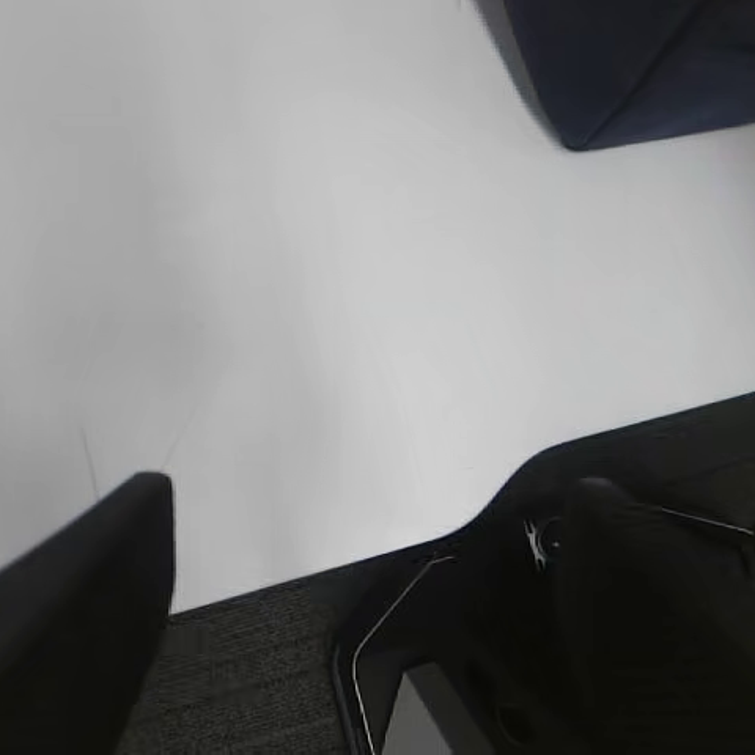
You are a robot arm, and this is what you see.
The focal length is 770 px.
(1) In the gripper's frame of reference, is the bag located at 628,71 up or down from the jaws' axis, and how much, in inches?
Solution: Go 2.6 in up.
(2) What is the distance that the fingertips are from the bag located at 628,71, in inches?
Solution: The bag located at 628,71 is 11.1 in away.
